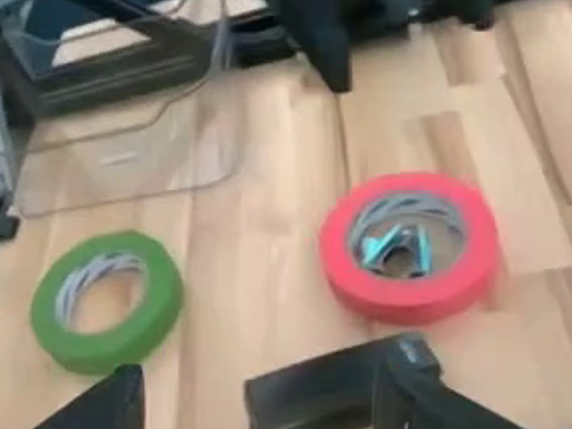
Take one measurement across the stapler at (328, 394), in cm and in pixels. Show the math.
Physical size ≈ 11.5 cm
Endpoints: (250, 428), (431, 351)
Size in pixels = √((431 - 250)² + (428 - 351)²) = 197 px
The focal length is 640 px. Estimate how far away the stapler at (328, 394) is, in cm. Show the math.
Depth = focal length × physical size / size in pixels = 640 × 11.5 / 197 = 37.4 cm
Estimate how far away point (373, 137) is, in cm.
54.5
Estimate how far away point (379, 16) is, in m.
0.610
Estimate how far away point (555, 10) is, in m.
0.570
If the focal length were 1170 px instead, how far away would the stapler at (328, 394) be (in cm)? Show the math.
Depth = focal length × physical size / size in pixels = 1170 × 11.5 / 197 = 68.3 cm
